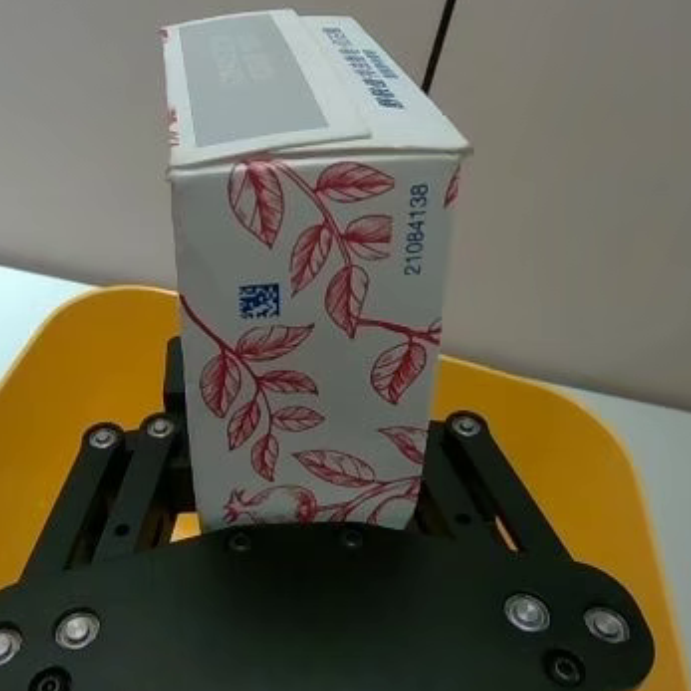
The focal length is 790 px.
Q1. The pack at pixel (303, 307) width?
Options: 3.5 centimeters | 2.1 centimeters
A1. 3.5 centimeters

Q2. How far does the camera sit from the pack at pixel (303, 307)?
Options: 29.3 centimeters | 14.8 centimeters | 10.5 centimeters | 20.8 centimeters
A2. 10.5 centimeters

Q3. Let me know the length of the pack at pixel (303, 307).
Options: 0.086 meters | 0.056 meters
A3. 0.086 meters

